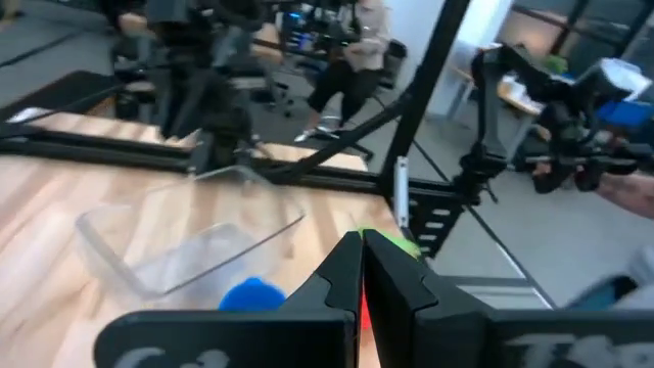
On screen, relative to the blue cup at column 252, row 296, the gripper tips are higher.
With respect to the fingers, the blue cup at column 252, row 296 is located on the left.
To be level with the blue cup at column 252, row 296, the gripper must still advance 9.6 in.
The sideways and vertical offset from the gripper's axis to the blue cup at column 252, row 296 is 4.2 in to the left and 8.4 in down.
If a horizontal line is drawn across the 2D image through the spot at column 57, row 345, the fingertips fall above it.
